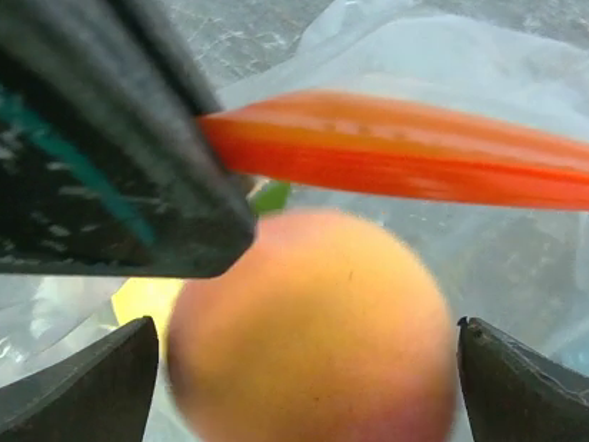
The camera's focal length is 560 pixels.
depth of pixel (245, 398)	121 mm.
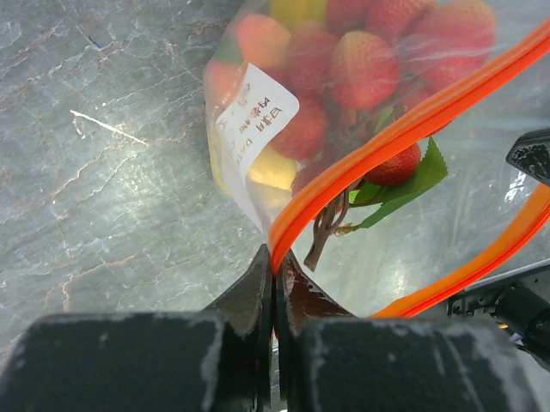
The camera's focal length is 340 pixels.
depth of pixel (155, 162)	321 mm.
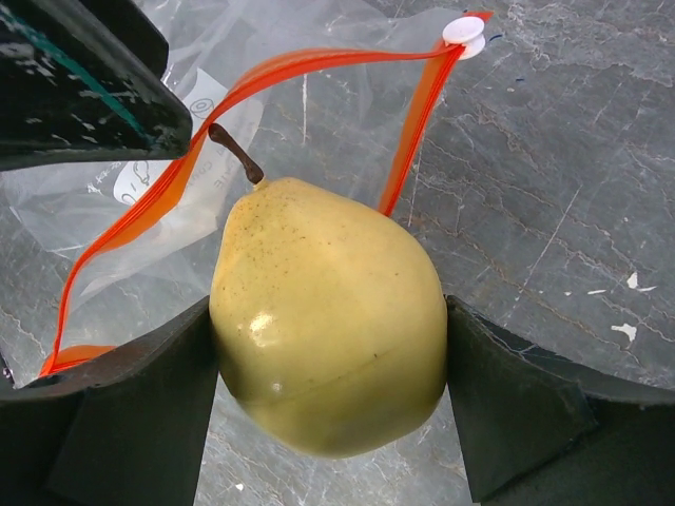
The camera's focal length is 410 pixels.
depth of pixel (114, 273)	301 mm.
